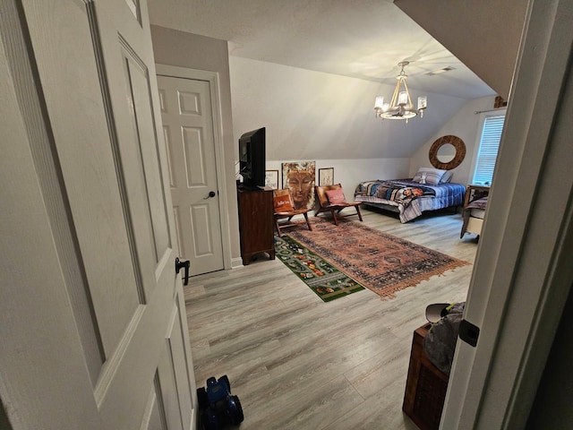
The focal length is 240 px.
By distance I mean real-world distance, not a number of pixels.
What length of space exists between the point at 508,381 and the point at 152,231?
3.26ft

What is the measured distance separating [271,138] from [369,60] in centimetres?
181

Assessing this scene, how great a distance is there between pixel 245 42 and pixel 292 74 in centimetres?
92

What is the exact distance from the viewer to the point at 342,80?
138 inches

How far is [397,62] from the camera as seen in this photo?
2.94m

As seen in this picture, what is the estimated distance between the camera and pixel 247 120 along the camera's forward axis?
3611mm

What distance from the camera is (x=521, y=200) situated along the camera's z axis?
0.49 meters

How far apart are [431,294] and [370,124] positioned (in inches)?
133

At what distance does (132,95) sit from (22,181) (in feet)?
1.67

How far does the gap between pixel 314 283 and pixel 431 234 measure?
8.68 ft

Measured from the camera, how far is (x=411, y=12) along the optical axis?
184 cm

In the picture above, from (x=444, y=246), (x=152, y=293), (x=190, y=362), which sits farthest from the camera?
(x=444, y=246)

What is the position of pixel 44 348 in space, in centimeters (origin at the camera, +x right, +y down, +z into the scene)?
(-26, 14, 25)

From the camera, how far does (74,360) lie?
0.30m

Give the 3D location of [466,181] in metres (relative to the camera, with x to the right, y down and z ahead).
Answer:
(3.98, -0.74, 5.27)

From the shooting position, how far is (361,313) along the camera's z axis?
2119 millimetres

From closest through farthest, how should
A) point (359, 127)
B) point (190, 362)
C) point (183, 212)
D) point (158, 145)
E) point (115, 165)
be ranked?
point (115, 165) < point (158, 145) < point (190, 362) < point (183, 212) < point (359, 127)

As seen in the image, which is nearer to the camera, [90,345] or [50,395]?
[50,395]

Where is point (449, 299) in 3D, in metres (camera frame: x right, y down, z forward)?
(1.58, 0.82, 2.30)

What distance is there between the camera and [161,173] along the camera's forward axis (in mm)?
890

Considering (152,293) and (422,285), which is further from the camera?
(422,285)

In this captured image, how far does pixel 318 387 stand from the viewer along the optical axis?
58.1 inches
